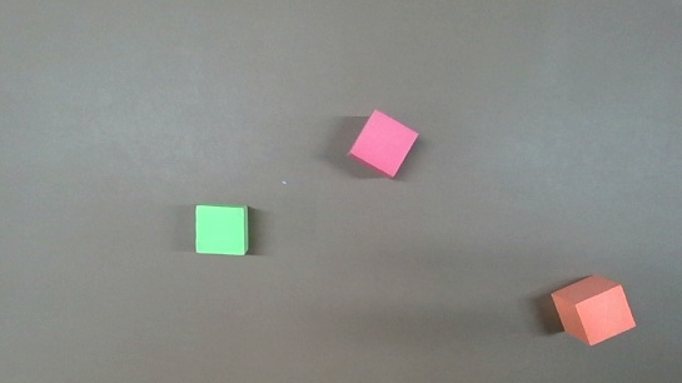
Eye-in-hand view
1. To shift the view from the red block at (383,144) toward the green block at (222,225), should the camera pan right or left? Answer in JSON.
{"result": "left"}
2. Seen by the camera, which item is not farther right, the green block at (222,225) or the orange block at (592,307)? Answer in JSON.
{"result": "the green block"}
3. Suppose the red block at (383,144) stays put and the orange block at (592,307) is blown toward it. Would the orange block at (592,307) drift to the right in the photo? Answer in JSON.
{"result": "no"}
